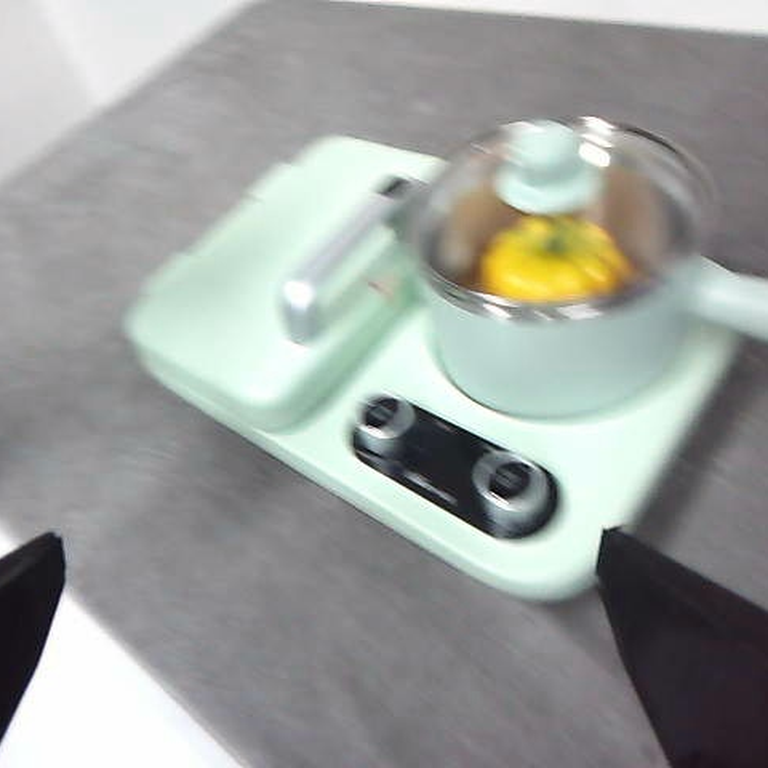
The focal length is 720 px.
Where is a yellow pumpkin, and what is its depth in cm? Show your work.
Location: (549, 256)
Edge pixels: (482, 259), (628, 259)
Span in pixels = 628 − 482 = 146 px
Physical span ≈ 8.4 cm
Distance from the camera = focal length × physical span / span in pixels = 720 × 8.4 / 146 = 41.4 cm
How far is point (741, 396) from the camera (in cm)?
45.8
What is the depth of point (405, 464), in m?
0.417
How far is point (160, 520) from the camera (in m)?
0.505
